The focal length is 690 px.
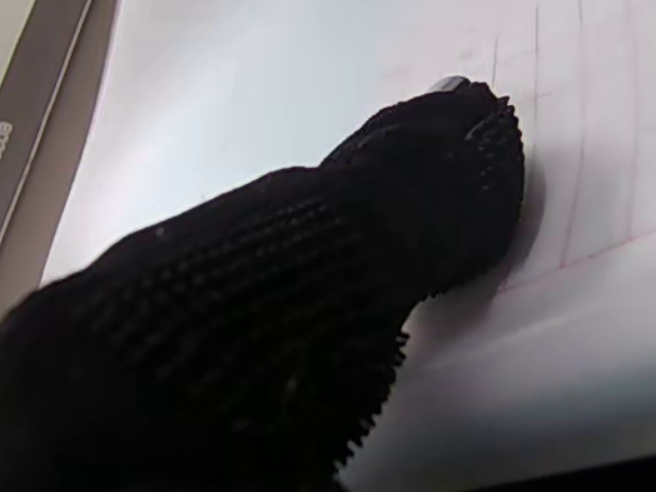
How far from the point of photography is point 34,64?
644mm

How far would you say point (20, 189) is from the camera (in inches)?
24.34

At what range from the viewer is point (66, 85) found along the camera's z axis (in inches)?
25.80

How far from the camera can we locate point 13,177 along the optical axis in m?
0.613

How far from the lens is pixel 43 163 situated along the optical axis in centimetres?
63.3
